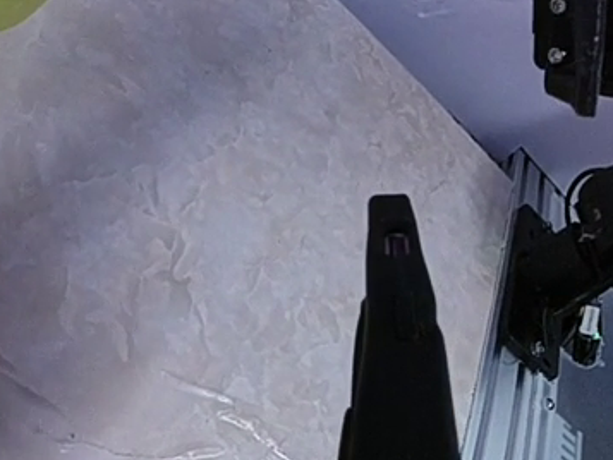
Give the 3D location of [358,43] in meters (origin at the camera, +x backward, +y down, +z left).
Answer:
(-0.562, -0.178, -0.047)

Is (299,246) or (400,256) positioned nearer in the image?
(400,256)

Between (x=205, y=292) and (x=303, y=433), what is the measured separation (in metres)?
0.09

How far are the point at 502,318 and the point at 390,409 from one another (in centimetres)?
42.4

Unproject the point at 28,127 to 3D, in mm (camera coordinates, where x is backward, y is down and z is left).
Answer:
(-288, -50, 144)

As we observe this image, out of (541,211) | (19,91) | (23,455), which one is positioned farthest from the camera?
(541,211)

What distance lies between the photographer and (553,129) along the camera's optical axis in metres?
0.66

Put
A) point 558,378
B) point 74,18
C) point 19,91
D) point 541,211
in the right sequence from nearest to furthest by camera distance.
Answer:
point 19,91 < point 74,18 < point 558,378 < point 541,211

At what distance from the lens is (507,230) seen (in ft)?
1.84

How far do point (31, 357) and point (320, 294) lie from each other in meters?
0.18

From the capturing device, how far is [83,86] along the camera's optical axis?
32.4 centimetres

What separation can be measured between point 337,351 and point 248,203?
102mm

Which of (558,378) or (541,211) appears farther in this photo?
(541,211)

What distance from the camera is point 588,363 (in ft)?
1.71

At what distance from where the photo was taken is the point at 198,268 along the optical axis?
31.6 centimetres

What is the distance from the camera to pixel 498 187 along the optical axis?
596 millimetres

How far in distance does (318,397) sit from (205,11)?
0.29 m

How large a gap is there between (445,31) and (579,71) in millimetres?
481

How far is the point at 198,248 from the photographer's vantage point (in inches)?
12.70

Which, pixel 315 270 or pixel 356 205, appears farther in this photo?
pixel 356 205

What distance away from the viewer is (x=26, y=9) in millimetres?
277

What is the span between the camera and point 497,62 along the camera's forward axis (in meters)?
0.64

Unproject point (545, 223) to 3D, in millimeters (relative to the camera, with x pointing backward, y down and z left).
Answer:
(-598, -4, -247)
